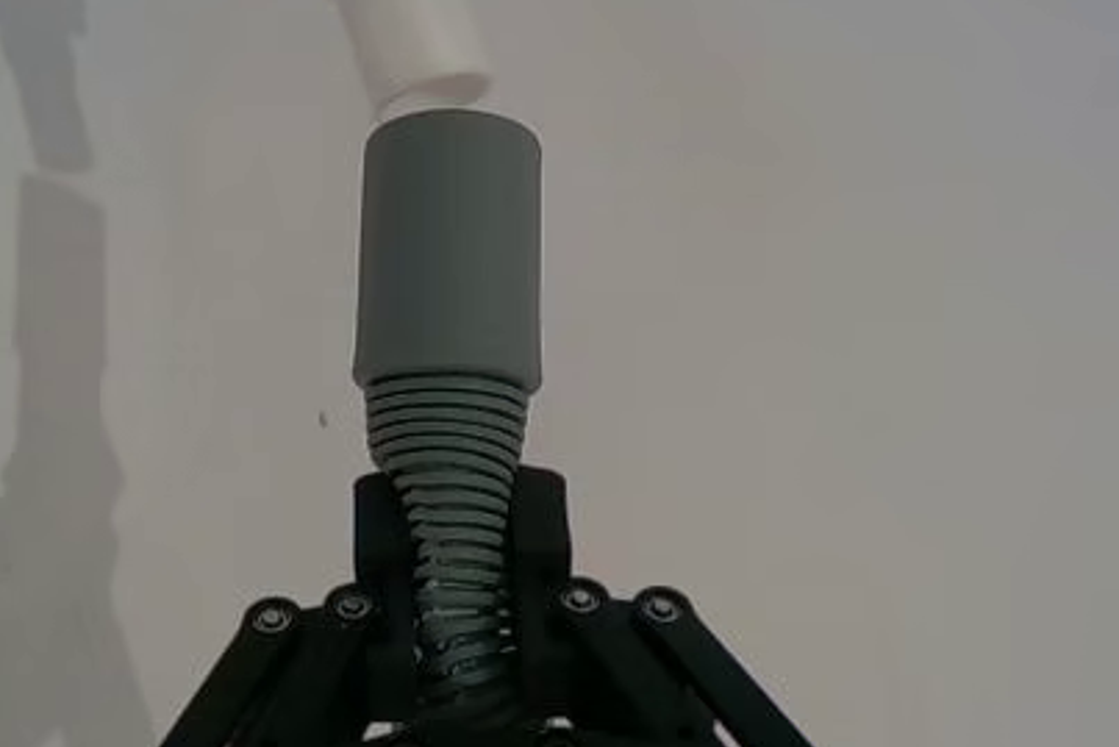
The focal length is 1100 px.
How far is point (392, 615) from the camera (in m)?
0.155
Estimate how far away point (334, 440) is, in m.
0.341
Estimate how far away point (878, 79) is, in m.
0.488
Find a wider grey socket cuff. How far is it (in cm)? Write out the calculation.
Position in the image: (451, 176)
Edge pixels: (447, 374), (460, 108)
Span in pixels = √((460 − 447)² + (374 − 108)²) = 266 px
Actual span ≈ 4.3 cm
Distance from the camera = focal length × actual span ÷ span in pixels = 1100 × 4.3 ÷ 266 = 17.8 cm
